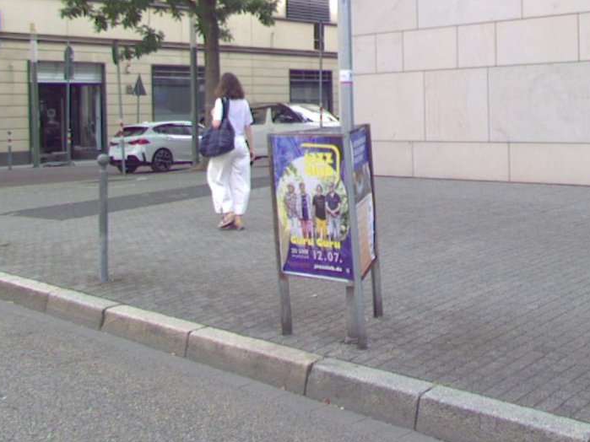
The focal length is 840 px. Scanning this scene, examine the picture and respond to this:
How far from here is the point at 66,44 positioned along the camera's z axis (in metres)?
30.2

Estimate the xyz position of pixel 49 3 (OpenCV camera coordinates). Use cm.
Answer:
(-838, -729, 2956)

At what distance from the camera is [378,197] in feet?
17.4

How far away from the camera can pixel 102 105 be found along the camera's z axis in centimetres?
3153

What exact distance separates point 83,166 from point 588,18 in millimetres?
22279

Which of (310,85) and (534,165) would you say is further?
(310,85)

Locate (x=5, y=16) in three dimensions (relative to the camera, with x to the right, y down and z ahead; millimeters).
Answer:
(-9444, -6580, 28489)

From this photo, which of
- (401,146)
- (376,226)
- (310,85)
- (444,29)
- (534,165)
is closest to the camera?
(376,226)

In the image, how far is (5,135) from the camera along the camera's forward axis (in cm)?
2892

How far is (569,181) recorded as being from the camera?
11.5 meters

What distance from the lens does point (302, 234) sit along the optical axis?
888cm

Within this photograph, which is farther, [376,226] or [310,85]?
[310,85]

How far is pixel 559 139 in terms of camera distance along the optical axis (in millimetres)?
11514

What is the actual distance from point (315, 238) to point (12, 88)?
22815mm

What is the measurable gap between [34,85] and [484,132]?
18905 millimetres

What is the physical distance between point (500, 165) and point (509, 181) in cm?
27

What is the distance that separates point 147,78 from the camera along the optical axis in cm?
3268

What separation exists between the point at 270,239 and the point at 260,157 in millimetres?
1004

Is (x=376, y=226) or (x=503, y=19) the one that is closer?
(x=376, y=226)

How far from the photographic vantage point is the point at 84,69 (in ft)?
102

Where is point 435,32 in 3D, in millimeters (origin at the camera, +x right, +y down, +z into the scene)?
(2211, -2879, 12922)

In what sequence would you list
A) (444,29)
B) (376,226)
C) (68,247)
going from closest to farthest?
(376,226)
(68,247)
(444,29)

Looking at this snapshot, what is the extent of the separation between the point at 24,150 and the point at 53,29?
4.17 meters
